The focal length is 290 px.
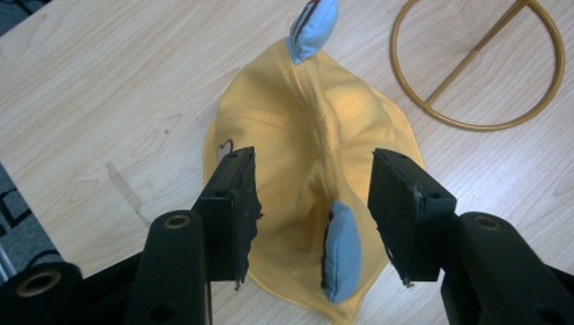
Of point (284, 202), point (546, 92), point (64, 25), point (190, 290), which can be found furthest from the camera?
point (64, 25)

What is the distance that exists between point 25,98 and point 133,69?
4.51 inches

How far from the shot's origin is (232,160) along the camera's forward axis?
98mm

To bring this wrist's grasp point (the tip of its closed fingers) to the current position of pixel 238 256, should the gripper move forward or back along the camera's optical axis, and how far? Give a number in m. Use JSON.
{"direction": "back", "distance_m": 0.034}

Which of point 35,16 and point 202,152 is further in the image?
point 35,16

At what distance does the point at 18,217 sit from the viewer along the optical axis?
0.92 meters

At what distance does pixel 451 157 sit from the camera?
265 mm

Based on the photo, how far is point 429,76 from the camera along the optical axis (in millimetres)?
281

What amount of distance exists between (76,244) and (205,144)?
149 mm

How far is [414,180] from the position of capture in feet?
0.27

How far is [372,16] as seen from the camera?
0.969ft

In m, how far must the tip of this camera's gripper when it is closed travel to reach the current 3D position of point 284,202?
0.05

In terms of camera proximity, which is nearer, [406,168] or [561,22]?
[406,168]

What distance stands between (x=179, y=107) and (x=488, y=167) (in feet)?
0.96

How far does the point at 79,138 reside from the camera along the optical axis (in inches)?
11.28

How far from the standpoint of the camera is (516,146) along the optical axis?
0.867ft

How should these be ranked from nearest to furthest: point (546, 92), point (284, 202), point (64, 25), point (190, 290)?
point (190, 290) → point (284, 202) → point (546, 92) → point (64, 25)

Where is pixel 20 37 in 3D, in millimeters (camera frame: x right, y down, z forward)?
(-282, -133, 310)

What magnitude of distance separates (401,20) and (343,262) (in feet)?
0.87

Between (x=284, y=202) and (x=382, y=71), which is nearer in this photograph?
(x=284, y=202)

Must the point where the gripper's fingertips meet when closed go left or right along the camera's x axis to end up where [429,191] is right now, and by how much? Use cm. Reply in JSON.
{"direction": "right", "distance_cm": 2.7}

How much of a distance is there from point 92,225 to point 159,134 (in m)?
0.10

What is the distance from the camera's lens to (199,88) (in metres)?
0.29

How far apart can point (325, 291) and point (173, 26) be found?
29.8 centimetres

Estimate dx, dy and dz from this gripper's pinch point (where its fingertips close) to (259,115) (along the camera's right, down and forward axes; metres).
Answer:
(-0.027, -0.037, 0.069)

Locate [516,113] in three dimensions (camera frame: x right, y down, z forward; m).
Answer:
(0.212, -0.046, 0.270)

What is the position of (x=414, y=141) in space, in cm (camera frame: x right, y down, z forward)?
(11.4, -1.9, 26.2)
